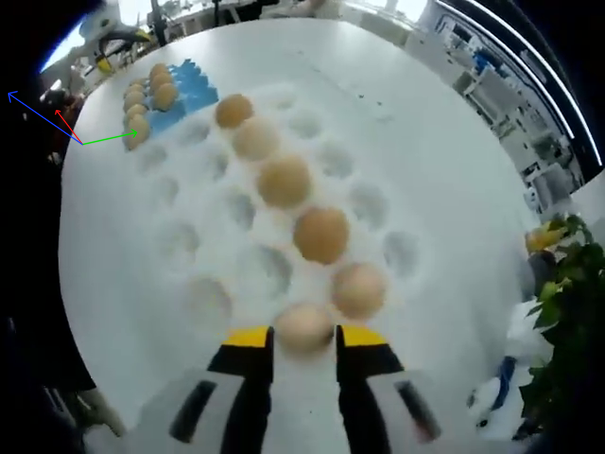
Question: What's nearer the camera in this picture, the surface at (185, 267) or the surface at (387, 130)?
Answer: The surface at (185, 267) is the nearer one.

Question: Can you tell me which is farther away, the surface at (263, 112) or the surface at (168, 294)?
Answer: The surface at (263, 112), I'd say.

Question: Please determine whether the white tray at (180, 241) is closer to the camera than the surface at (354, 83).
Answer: yes

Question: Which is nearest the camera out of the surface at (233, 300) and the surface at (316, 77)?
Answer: Closer: the surface at (233, 300)

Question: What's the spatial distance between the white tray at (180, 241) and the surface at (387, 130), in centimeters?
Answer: Roughly 29.1 cm.

